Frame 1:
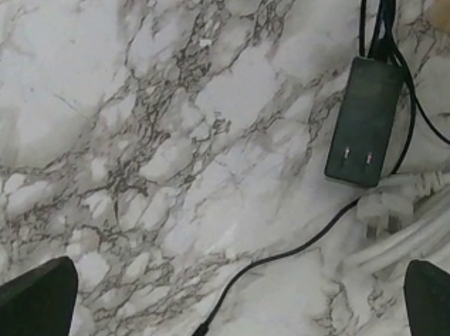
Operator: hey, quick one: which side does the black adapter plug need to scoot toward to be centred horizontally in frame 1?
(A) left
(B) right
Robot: (A) left
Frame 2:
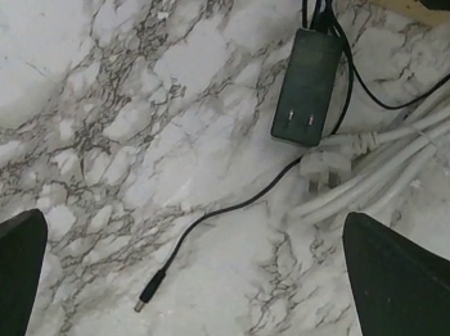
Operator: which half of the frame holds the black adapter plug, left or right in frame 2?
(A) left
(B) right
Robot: (B) right
